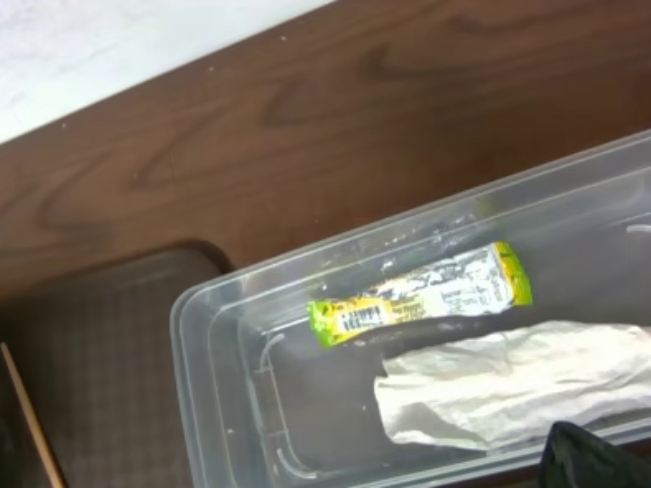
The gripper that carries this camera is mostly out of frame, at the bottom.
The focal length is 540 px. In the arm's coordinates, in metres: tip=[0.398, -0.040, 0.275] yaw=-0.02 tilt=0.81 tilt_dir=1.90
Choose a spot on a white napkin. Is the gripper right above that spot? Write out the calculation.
White napkin: at (475, 394)
Going straight down, the gripper lands at: (418, 455)
Offset right in the picture ≈ 0.038 m
Offset up in the picture ≈ 0.035 m
Picture right, in the arm's axes = (cos(yaw), sin(yaw)) = (cos(-0.02), sin(-0.02)) = (1.000, -0.020)
Picture up, in the arm's axes = (-sin(yaw), cos(yaw)) = (0.020, 1.000)
Move = offset right · picture right + offset up · picture up = 0.038 · (1.000, -0.020) + 0.035 · (0.020, 1.000) = (0.039, 0.034) m
Target = tip + move = (0.398, -0.040) + (0.039, 0.034) = (0.437, -0.006) m
Length of the move = √(0.039² + 0.034²) = 0.052 m
Lined up (within 0.02 m)? 0.052 ≥ 0.02, so no
